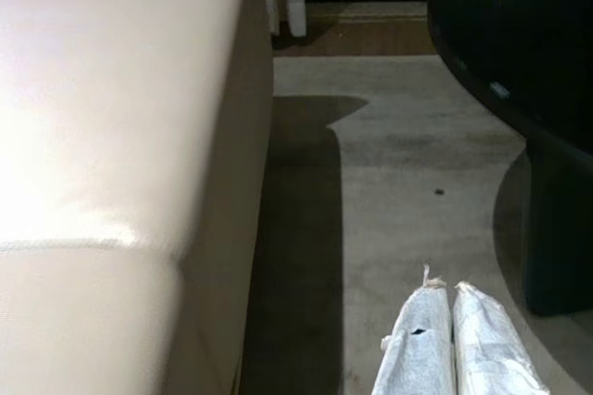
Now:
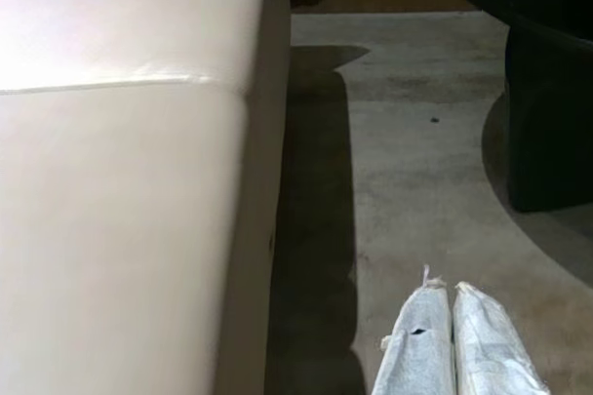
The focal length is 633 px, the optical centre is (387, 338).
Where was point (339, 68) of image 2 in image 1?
[333, 125]
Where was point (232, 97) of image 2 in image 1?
[163, 265]
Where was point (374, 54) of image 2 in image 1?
[372, 106]
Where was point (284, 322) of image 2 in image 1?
out of view
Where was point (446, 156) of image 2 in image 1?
[451, 239]
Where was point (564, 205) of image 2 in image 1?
[589, 307]
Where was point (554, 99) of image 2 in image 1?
[584, 204]
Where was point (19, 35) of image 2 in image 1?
out of view
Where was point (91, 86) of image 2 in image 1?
out of view
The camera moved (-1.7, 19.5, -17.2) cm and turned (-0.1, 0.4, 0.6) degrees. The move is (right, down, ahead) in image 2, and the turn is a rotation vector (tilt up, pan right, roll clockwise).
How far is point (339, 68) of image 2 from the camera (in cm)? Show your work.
Match in image 1: (333, 125)
Lens distortion: small
With the camera's turn undone = (333, 125) rotated by (0.1, -0.4, -0.6) degrees = (326, 124)
Disparity in y = 124 − 68 = 56 px
Pixels from centre = 124 − 338 = -214 px
Depth = (focal length × move down − pixels from centre × move ahead) ÷ disparity = (633 × 19.5 − (-214) × (-17.2)) ÷ 56 = (12343.5 − 3680.8) ÷ 56 = 8662.7 ÷ 56 = 154.7 cm
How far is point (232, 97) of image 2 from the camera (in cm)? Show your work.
Match in image 1: (163, 265)
Lens distortion: small
With the camera's turn undone = (163, 265) rotated by (0.1, -0.4, -0.6) degrees = (157, 266)
Disparity in y = 266 − 97 = 169 px
Pixels from centre = 266 − 338 = -72 px
Depth = (focal length × move down − pixels from centre × move ahead) ÷ disparity = (633 × 19.5 − (-72) × (-17.2)) ÷ 169 = (12343.5 − 1238.4) ÷ 169 = 11105.1 ÷ 169 = 65.7 cm
